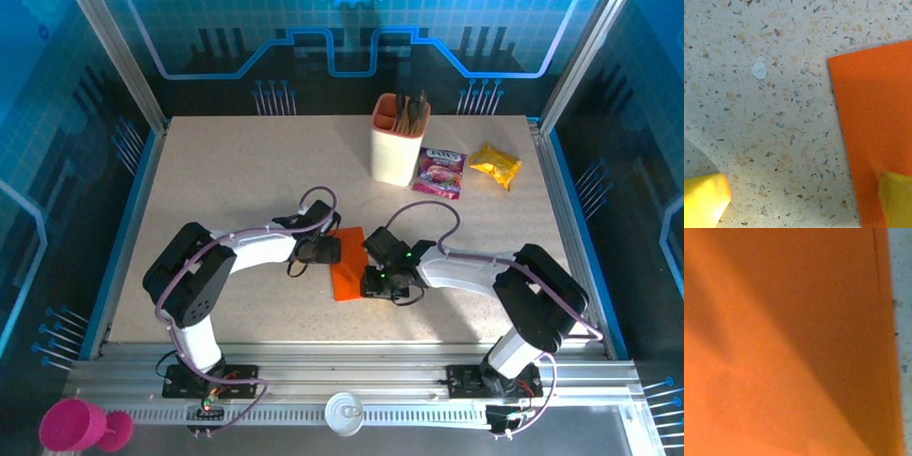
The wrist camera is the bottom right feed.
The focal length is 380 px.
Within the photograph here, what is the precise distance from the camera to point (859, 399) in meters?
0.093

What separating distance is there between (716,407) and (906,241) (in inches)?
2.90

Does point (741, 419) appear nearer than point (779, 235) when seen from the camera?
No

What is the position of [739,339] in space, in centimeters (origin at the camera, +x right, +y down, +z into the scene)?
(-1.5, -0.1, 10.5)

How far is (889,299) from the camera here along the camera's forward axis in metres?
0.082

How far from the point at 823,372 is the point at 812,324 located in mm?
13

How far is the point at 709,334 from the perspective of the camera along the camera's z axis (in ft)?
0.359

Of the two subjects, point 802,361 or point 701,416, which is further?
point 701,416

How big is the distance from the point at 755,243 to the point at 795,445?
0.183 ft

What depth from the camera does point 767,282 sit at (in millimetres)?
96

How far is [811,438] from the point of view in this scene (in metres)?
0.103

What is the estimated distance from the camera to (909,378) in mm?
85

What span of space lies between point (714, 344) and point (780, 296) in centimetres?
2.7

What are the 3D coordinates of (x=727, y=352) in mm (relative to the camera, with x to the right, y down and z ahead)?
(-19, 3, 108)

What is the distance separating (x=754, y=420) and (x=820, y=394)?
24mm

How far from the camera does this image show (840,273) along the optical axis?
0.086 metres

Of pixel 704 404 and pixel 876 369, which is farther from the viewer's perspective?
pixel 704 404

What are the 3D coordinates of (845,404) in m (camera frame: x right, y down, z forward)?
(0.012, 0.016, 0.095)

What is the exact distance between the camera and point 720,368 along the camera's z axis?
0.364 feet

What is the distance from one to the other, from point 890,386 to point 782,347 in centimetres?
3.0

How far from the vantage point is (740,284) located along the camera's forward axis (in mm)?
99
